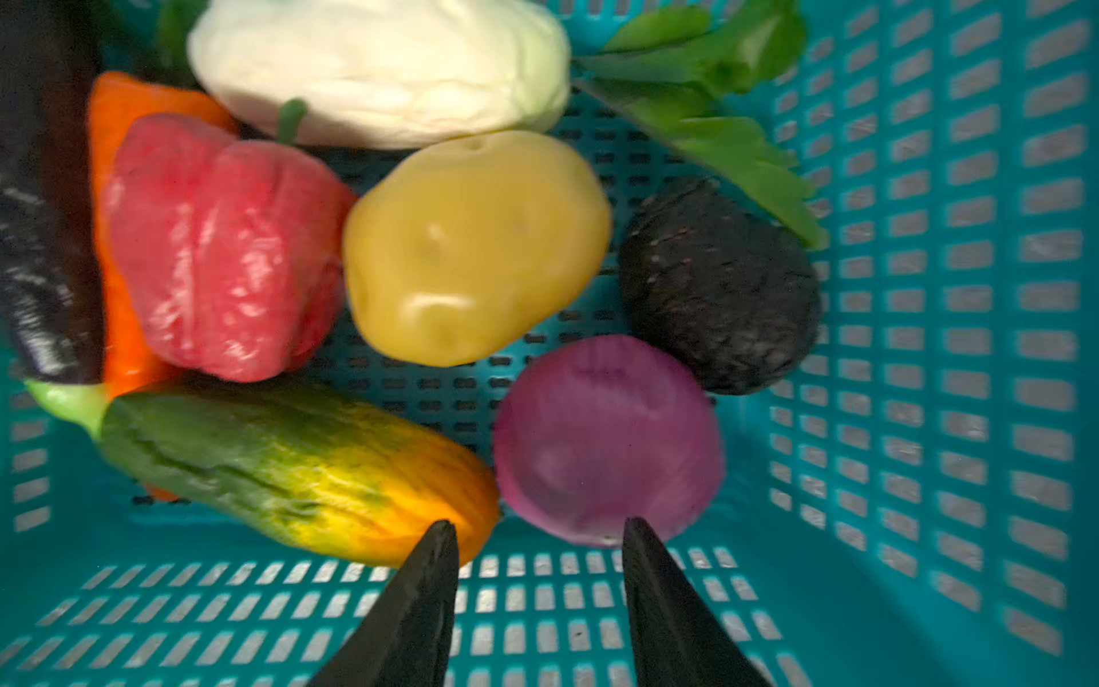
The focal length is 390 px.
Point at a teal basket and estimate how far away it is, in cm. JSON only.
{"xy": [890, 552], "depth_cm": 12.5}
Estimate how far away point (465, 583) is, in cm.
15.3
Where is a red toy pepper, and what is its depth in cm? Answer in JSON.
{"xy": [226, 210], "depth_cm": 10.3}
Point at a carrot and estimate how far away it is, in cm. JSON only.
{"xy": [127, 98], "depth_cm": 11.8}
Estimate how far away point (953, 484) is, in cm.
11.0
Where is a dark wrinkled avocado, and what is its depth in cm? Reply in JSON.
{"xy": [715, 273], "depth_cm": 12.8}
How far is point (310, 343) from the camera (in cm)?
13.6
